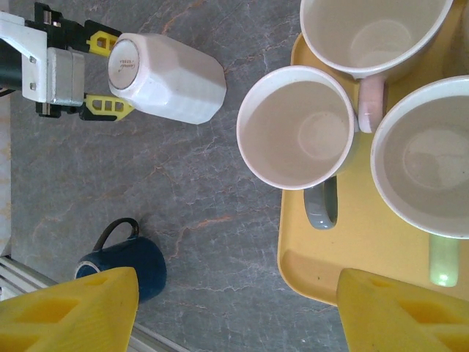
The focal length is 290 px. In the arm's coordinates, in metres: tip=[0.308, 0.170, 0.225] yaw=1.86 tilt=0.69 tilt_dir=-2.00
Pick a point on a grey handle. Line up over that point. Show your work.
Grey handle: pixel (316, 207)
Spot straight below the gripper: (333, 219)
Gap right in the picture: about -0.010 m
Gap up in the picture: about 0.009 m
Picture right, in the arm's axes = (cos(yaw), sin(yaw)) = (cos(1.86), sin(1.86)) = (-0.285, 0.958)
Picture up, in the arm's axes = (-sin(yaw), cos(yaw)) = (-0.958, -0.285)
Move = gap right * picture right + gap up * picture up = -0.010 * (-0.285, 0.958) + 0.009 * (-0.958, -0.285) = (-0.006, -0.012) m
Goal = tip + move = (0.308, 0.170) + (-0.006, -0.012) = (0.302, 0.158) m
Distance to move = sqrt((-0.006)^2 + (-0.012)^2) = 0.013 m
Lined up before the move (within 0.02 m)? 0.013 < 0.02, so yes
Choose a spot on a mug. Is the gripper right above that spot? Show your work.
Mug: pixel (168, 77)
Spot straight below the gripper: (333, 219)
Gap right in the picture: about -0.145 m
Gap up in the picture: about 0.120 m
Picture right, in the arm's axes = (cos(yaw), sin(yaw)) = (cos(1.86), sin(1.86)) = (-0.285, 0.958)
Picture up, in the arm's axes = (-sin(yaw), cos(yaw)) = (-0.958, -0.285)
Move = gap right * picture right + gap up * picture up = -0.145 * (-0.285, 0.958) + 0.120 * (-0.958, -0.285) = (-0.074, -0.173) m
Goal = tip + move = (0.308, 0.170) + (-0.074, -0.173) = (0.234, -0.003) m
Distance to move = sqrt((-0.074)^2 + (-0.173)^2) = 0.188 m
Lined up (within 0.02 m)? 0.188 >= 0.02, so no
